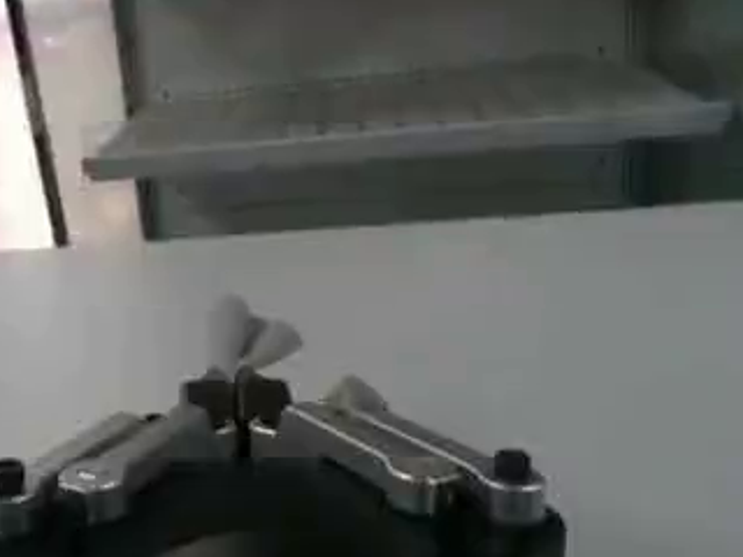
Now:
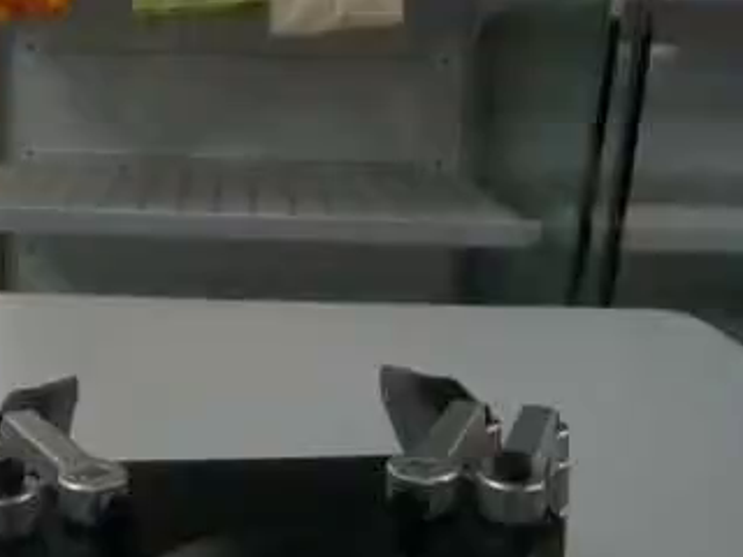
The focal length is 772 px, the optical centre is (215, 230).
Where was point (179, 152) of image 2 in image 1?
[315, 75]
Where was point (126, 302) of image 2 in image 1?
[277, 237]
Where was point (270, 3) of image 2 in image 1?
out of view
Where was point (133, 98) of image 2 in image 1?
[262, 26]
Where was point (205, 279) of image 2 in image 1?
[355, 204]
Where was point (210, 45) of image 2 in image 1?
out of view
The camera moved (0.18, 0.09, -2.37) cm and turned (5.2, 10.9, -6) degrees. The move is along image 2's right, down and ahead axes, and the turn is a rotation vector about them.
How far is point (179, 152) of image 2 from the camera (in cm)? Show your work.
Same point in image 1: (315, 75)
Lens distortion: small
Without the rotation = (315, 75) rotated by (-5.2, -10.9, 6) degrees = (179, 151)
Parallax in y = 151 − 152 = -1 px, too small to triangulate
Depth ≈ 150.2 cm
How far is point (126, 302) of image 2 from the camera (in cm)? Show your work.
Same point in image 1: (277, 237)
Lens distortion: small
Without the rotation = (277, 237) rotated by (-5.2, -10.9, 6) degrees = (125, 306)
Parallax in y = 306 − 302 = 4 px, too small to triangulate
Depth ≈ 59.9 cm
